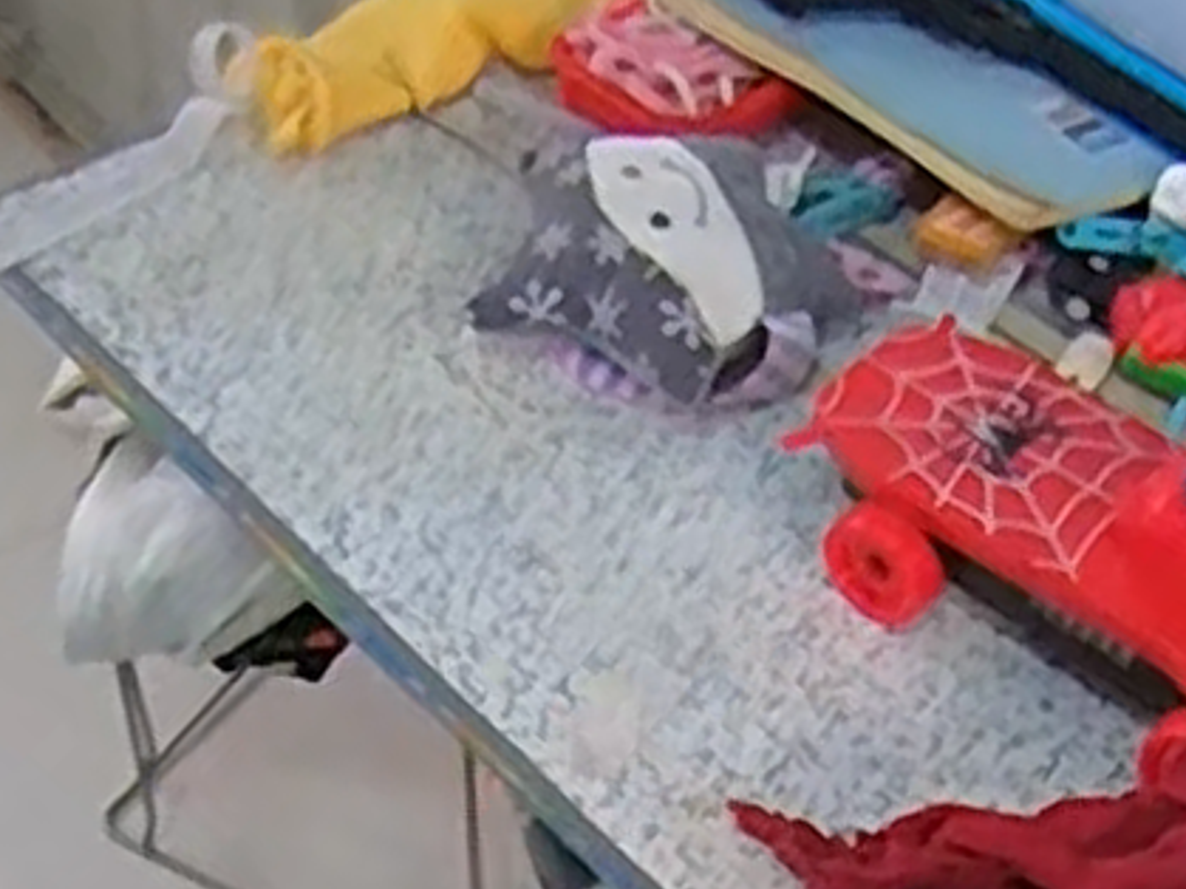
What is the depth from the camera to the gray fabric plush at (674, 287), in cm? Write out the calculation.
Edge pixels: (472, 297), (879, 297)
Physical span across the view ≈ 14.3 cm
Span in pixels = 879 - 472 = 407 px
Focal length ≈ 1850 px
Depth = focal length · physical span / span in pixels = 1850 · 14.3 / 407 = 65.0 cm
